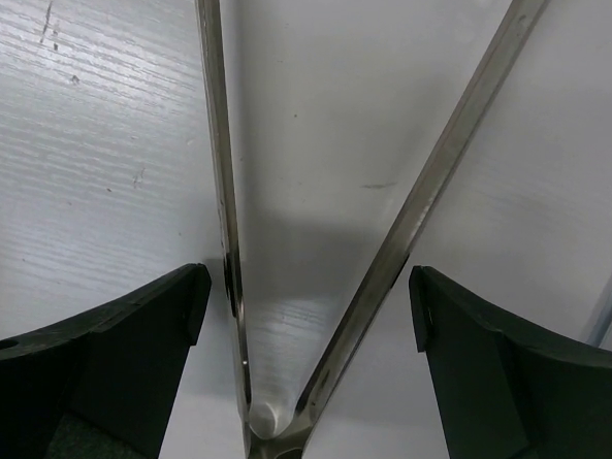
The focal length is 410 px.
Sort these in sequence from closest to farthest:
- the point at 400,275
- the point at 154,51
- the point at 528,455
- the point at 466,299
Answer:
the point at 528,455, the point at 466,299, the point at 154,51, the point at 400,275

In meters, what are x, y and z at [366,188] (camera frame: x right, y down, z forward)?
(0.023, -0.015, 0.150)

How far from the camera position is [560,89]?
144 mm

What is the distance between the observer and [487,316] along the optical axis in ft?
0.309

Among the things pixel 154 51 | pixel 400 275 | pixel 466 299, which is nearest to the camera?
pixel 466 299

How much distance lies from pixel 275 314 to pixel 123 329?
0.073 meters

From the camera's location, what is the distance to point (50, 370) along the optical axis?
72mm

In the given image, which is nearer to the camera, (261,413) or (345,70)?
(345,70)

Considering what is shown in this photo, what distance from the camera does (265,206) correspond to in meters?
0.150

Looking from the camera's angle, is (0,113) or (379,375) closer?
(0,113)

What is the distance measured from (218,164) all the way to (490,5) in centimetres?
11.0

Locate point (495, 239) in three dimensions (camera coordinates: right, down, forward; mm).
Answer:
(76, 4, 159)

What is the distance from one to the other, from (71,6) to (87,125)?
3.7cm

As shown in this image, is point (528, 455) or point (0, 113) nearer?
point (528, 455)

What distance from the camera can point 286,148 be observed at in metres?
0.145

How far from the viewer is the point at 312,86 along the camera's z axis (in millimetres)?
139

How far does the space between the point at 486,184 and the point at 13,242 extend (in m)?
0.176

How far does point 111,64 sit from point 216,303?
0.092 metres

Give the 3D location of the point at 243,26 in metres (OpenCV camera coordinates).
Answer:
(-0.021, -0.067, 0.133)

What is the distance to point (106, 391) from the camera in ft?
0.296

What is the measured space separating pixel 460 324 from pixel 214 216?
0.092 m

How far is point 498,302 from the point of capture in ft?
0.548

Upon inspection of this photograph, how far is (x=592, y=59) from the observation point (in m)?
0.141
